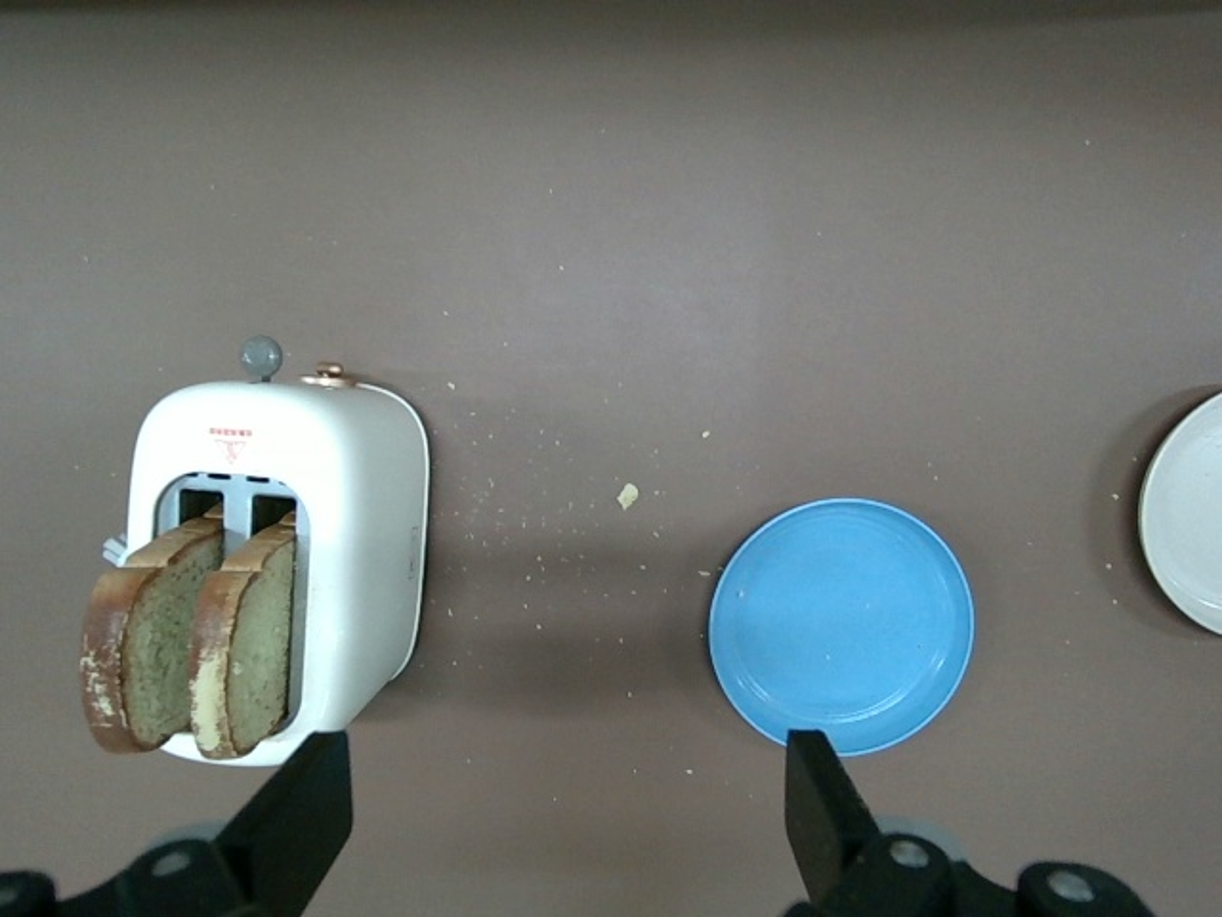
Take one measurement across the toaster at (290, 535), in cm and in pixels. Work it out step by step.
Actual span ≈ 22.2 cm
Edges: (206, 384), (378, 691)
Span in the image = √((378 - 206)² + (691 - 384)²) = 352 px
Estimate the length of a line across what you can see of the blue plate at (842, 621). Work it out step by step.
Actual span ≈ 19.6 cm
Edges: (711, 626), (972, 626)
Span in the image = 972 - 711 = 261 px
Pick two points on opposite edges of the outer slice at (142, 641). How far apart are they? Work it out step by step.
Actual span ≈ 10.8 cm
Edges: (121, 750), (164, 533)
Span in the image = √((164 - 121)² + (750 - 533)²) = 221 px
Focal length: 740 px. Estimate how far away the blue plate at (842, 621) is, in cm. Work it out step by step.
Distance from the camera = focal length · actual span / span in the image = 740 · 19.6 / 261 = 55.6 cm
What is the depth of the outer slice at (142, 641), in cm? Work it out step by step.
Distance from the camera = focal length · actual span / span in the image = 740 · 10.8 / 221 = 36.2 cm
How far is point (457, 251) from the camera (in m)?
0.56
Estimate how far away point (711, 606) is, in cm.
55.3
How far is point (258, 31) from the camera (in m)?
0.54
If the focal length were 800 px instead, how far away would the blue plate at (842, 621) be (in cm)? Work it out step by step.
Distance from the camera = focal length · actual span / span in the image = 800 · 19.6 / 261 = 60.1 cm
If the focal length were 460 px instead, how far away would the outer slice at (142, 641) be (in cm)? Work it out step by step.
Distance from the camera = focal length · actual span / span in the image = 460 · 10.8 / 221 = 22.5 cm
